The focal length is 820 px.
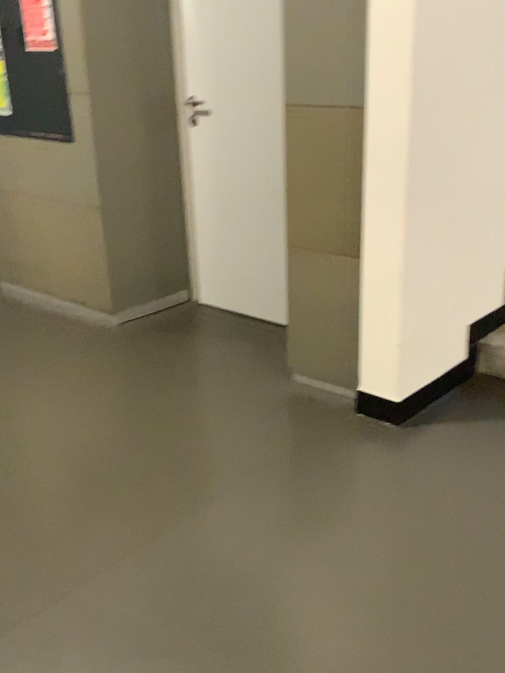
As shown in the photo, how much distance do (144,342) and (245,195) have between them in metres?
0.85

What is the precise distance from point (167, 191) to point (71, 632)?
2.47m

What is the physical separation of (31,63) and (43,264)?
102cm

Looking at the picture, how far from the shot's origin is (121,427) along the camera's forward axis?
2.99 metres

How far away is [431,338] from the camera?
2.93m

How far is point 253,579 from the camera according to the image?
85.6 inches

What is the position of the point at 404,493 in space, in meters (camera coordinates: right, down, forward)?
(0.47, 0.48, 2.53)

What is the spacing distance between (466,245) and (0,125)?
2.60 meters

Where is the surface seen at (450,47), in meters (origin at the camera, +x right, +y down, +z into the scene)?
(0.61, -0.88, 2.56)

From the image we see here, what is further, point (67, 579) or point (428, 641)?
point (67, 579)

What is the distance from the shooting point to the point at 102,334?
3.89m

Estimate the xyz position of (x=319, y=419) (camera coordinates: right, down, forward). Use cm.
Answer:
(24, 31, 300)

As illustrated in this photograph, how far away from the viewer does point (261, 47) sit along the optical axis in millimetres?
3612

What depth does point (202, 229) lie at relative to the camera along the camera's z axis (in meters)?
4.19

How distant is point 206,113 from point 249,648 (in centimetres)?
271

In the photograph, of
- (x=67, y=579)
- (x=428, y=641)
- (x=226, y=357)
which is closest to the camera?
(x=428, y=641)

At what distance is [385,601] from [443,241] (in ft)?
4.16

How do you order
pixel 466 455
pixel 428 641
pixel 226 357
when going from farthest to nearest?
1. pixel 226 357
2. pixel 466 455
3. pixel 428 641

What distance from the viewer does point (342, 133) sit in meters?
2.86

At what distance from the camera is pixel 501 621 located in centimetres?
200

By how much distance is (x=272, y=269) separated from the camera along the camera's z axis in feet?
12.8

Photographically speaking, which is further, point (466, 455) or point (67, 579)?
point (466, 455)
